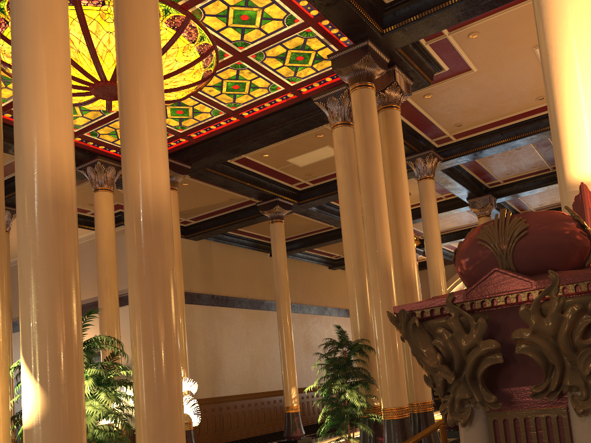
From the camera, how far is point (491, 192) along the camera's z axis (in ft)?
52.5

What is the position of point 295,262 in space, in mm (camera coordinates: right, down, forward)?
(14, 1500, 21448)

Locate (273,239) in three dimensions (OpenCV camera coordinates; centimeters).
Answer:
(-53, 45, 1431)

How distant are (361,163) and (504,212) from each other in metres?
7.06

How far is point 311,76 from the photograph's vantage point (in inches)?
384

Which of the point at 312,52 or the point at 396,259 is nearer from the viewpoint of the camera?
the point at 396,259

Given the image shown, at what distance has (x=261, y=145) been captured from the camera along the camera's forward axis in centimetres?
1145

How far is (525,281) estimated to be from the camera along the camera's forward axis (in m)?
1.02

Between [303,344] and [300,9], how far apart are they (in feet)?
47.2

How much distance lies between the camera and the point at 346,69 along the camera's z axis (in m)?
8.53

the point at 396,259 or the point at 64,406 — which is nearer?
the point at 64,406

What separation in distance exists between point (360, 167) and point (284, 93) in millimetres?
2586

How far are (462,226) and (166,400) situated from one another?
16.9 metres

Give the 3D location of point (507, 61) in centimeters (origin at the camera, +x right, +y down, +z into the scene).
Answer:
(342, -259, 973)

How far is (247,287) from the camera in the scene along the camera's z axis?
62.0ft

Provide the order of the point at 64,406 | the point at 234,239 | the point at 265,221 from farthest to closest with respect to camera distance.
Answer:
the point at 234,239
the point at 265,221
the point at 64,406

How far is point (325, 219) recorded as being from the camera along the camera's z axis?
16479 mm

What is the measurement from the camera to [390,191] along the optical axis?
878 centimetres

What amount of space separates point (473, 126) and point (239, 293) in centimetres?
939

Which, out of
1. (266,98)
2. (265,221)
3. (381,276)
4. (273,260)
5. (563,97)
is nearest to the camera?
(563,97)

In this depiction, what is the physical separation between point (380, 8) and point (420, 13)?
550 millimetres

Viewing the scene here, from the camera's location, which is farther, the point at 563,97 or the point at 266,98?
the point at 266,98

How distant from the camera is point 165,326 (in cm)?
435
